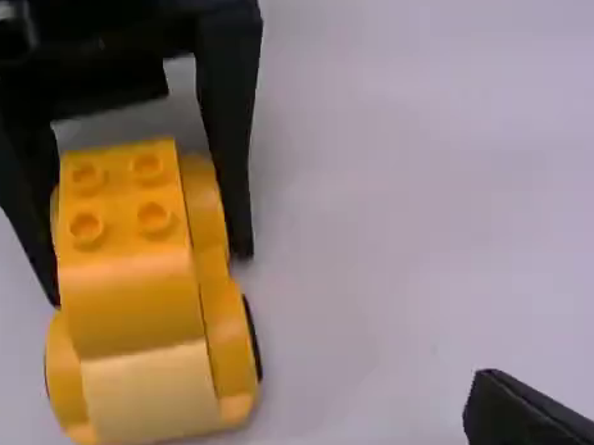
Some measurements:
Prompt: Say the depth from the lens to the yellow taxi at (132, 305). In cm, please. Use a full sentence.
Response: Relative to the camera, the yellow taxi at (132, 305) sits at a depth of 12.3 centimetres.

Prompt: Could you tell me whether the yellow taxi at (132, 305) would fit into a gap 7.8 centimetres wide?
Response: Yes.

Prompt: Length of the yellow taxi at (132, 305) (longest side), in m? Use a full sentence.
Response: The maximum extent of the yellow taxi at (132, 305) is roughly 0.084 metres.

